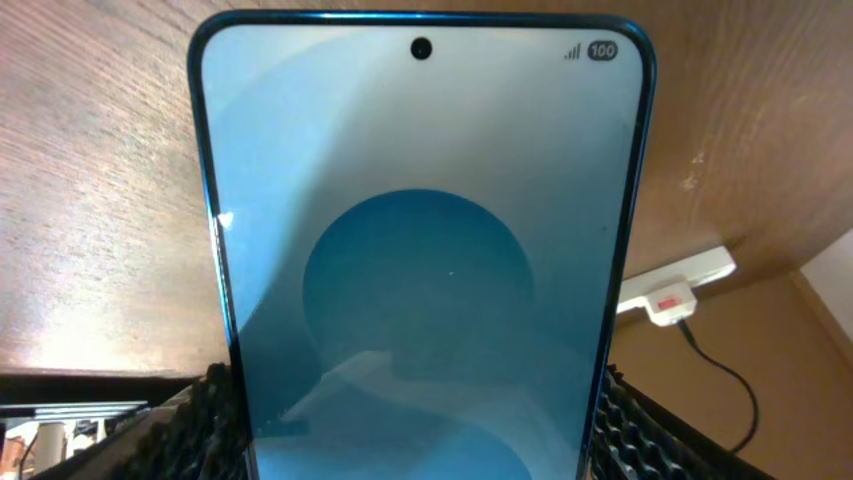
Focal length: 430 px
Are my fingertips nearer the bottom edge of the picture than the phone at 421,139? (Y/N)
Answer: Y
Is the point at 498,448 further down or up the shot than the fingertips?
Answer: down
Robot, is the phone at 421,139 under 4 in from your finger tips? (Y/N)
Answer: Y
